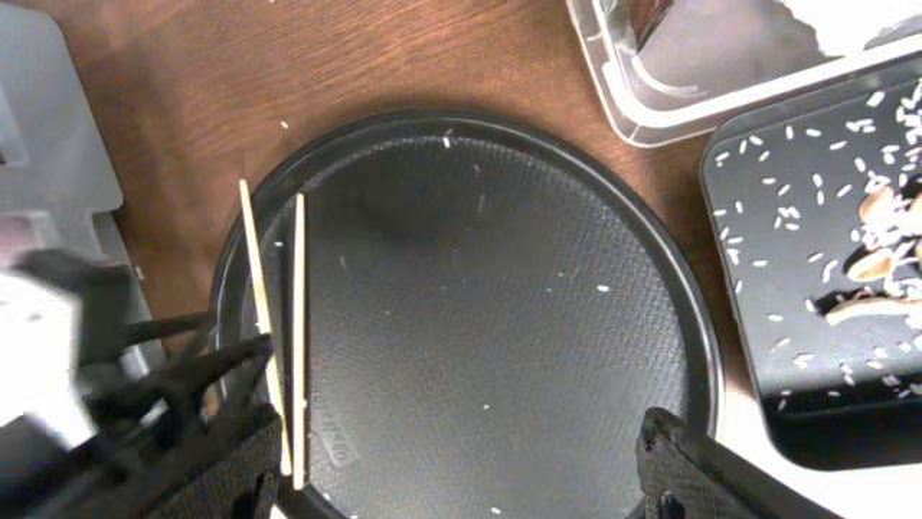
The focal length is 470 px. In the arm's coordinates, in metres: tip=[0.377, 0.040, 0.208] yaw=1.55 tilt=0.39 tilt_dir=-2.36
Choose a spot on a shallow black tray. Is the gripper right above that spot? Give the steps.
Shallow black tray: at (807, 216)
Spot straight below the gripper: (553, 263)
Error right in the image ≈ 0.135 m
Error up in the image ≈ 0.034 m
Image right, in the arm's axes = (cos(yaw), sin(yaw)) = (cos(1.55), sin(1.55)) = (0.021, 1.000)
Image up, in the arm's axes = (-sin(yaw), cos(yaw)) = (-1.000, 0.021)
Move = error right · image right + error up · image up = 0.135 · (0.021, 1.000) + 0.034 · (-1.000, 0.021) = (-0.031, 0.136) m
Goal = tip + move = (0.377, 0.040) + (-0.031, 0.136) = (0.346, 0.176) m
Distance to move = √((-0.031)² + 0.136²) = 0.139 m
Lined up (within 0.02 m)? 0.139 ≥ 0.02, so no
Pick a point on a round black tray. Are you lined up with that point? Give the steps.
Round black tray: at (503, 289)
Spot straight below the gripper: (553, 263)
Error right in the image ≈ -0.032 m
Error up in the image ≈ -0.019 m
Image right, in the arm's axes = (cos(yaw), sin(yaw)) = (cos(1.55), sin(1.55)) = (0.021, 1.000)
Image up, in the arm's axes = (-sin(yaw), cos(yaw)) = (-1.000, 0.021)
Move = error right · image right + error up · image up = -0.032 · (0.021, 1.000) + (-0.019) · (-1.000, 0.021) = (0.018, -0.032) m
Goal = tip + move = (0.377, 0.040) + (0.018, -0.032) = (0.395, 0.008) m
Distance to move = √(0.018² + (-0.032)²) = 0.037 m
Lined up (within 0.02 m)? 0.037 ≥ 0.02, so no
